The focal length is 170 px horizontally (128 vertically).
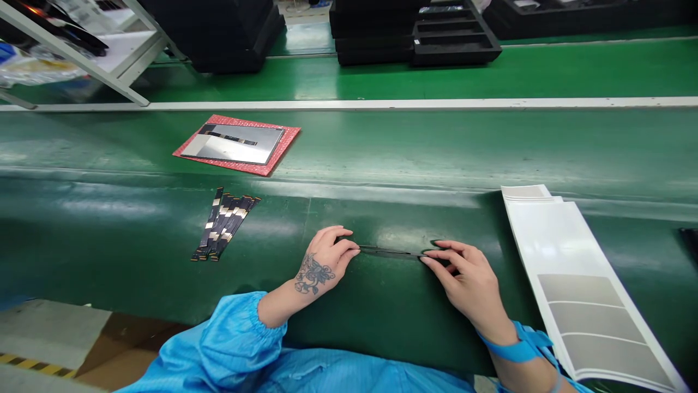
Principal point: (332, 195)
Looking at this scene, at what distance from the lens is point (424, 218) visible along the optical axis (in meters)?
0.305

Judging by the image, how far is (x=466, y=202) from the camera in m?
0.311

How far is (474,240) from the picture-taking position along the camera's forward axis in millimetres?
287

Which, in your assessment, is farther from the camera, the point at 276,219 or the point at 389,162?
the point at 389,162

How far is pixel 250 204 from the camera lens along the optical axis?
352 millimetres

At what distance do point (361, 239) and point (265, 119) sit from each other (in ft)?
1.608

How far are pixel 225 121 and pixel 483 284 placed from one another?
69.8cm

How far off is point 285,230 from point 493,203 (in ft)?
1.276

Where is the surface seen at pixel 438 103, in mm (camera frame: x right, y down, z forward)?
(267, -307, 427)

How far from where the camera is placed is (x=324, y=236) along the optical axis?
0.269 m

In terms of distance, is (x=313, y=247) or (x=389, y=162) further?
(x=389, y=162)

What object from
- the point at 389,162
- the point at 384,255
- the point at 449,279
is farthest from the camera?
the point at 389,162

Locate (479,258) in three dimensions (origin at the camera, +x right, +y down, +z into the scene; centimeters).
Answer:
(20.4, 11.6, 23.5)

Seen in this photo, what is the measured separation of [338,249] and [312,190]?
16.3 cm

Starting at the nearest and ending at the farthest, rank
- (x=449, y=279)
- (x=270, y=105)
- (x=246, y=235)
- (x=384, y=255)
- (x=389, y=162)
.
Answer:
(x=449, y=279), (x=384, y=255), (x=246, y=235), (x=389, y=162), (x=270, y=105)

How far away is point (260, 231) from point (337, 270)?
17.7 cm

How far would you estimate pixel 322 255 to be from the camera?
0.240 metres

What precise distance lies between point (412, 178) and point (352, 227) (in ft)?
0.599

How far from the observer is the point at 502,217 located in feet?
0.960

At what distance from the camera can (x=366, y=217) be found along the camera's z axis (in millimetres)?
315

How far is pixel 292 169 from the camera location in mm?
389

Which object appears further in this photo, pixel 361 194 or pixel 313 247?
pixel 361 194

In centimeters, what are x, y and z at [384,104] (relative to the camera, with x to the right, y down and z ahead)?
(13.6, -31.4, 44.1)
